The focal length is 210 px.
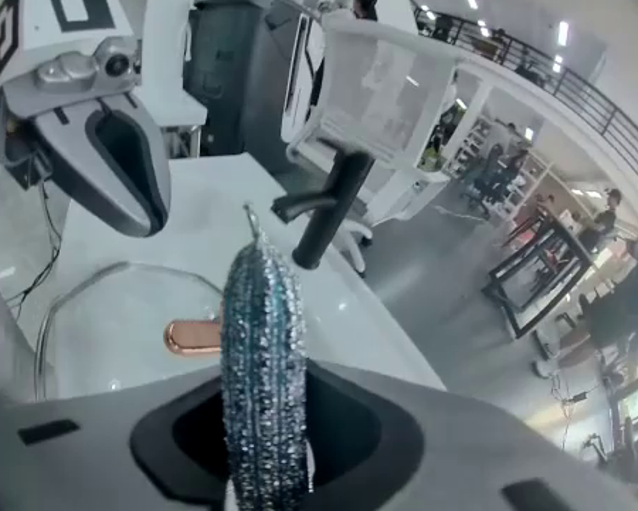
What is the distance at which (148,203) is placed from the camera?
4.43 inches

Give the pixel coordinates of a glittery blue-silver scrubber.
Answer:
(264,382)

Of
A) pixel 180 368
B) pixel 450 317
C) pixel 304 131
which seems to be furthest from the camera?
pixel 450 317

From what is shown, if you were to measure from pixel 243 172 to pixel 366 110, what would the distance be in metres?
0.479

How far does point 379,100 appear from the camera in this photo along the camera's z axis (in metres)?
0.566

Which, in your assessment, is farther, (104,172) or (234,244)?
(234,244)

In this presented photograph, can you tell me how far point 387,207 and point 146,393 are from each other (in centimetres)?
71.5

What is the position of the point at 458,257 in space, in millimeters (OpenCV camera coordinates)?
(1215, 21, 1726)

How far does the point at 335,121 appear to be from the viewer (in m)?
0.729

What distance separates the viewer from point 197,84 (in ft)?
2.819

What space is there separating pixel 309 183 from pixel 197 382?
63.40 inches

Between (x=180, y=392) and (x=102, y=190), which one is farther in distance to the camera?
(x=102, y=190)

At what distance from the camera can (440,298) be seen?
1.287 meters

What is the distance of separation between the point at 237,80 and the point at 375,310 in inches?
46.07

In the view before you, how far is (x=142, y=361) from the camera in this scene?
0.222m

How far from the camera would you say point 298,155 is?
2.692 ft

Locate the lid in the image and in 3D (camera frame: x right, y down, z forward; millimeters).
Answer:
(94, 325), at (-344, 115, 210)

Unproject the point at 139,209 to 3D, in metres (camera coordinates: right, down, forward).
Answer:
(-0.114, -0.030, 0.104)

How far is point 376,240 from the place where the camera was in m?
1.464
